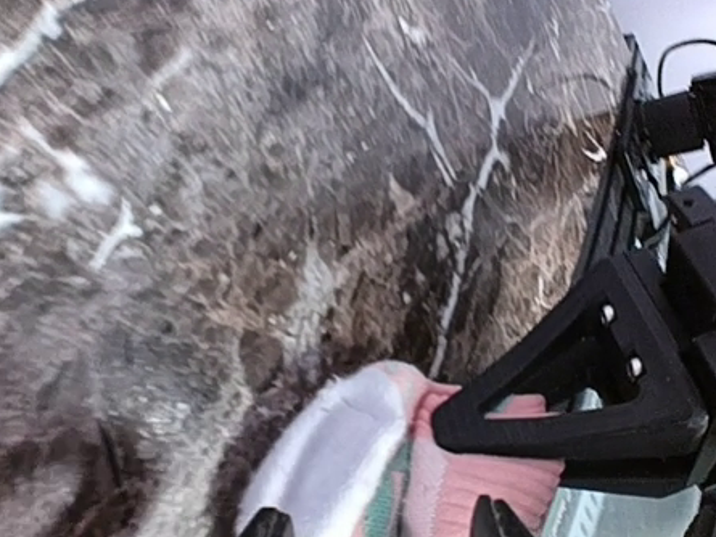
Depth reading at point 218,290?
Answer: It's 0.14 m away.
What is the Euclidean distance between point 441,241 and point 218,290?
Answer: roughly 0.10 m
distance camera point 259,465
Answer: Roughly 0.14 m from the viewpoint.
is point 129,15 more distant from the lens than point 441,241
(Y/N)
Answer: N
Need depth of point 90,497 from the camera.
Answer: I'd estimate 0.11 m.
